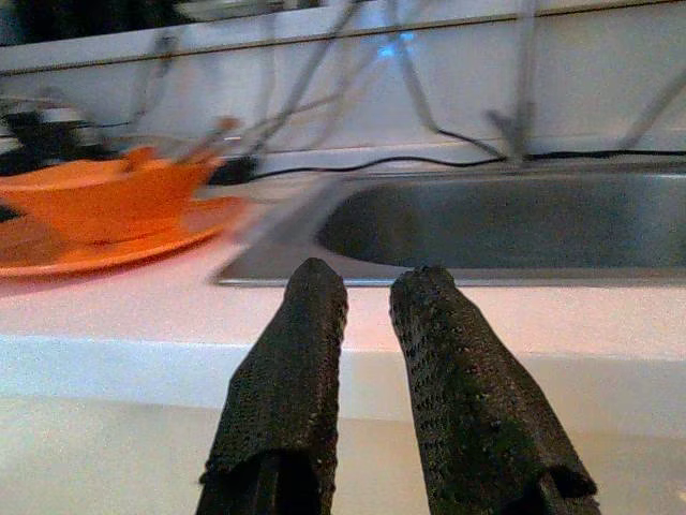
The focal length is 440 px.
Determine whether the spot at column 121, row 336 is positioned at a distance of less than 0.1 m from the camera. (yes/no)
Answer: no
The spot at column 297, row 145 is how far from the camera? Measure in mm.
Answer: 705 mm
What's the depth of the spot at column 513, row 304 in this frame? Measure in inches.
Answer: 8.2 in
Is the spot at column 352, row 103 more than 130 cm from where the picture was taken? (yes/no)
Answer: no
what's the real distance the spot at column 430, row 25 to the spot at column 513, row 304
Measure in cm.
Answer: 51.7 cm
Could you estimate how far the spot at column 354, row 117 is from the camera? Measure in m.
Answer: 0.671 m
